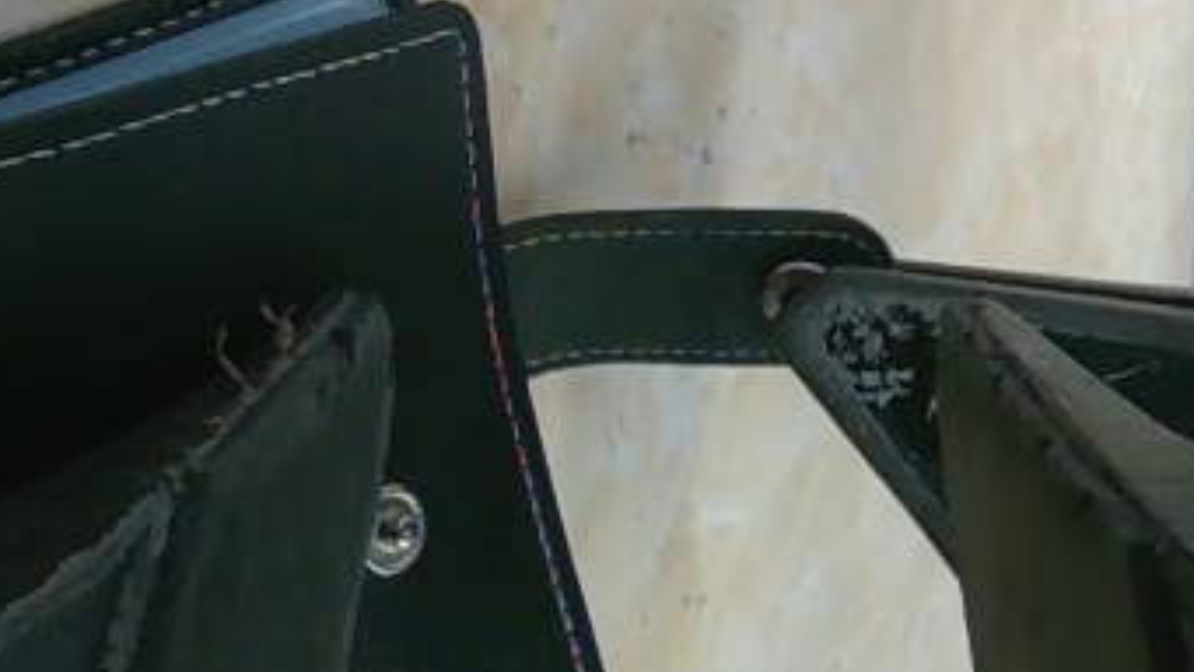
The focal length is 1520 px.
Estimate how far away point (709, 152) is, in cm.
23.6
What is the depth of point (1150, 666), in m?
0.083
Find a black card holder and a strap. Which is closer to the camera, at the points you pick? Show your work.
Black card holder: pixel (40, 232), depth ≈ 12.3 cm
Strap: pixel (639, 285), depth ≈ 18.4 cm
Compare the depths: 12.3 < 18.4
Closer to the camera: black card holder
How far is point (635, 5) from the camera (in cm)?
21.3
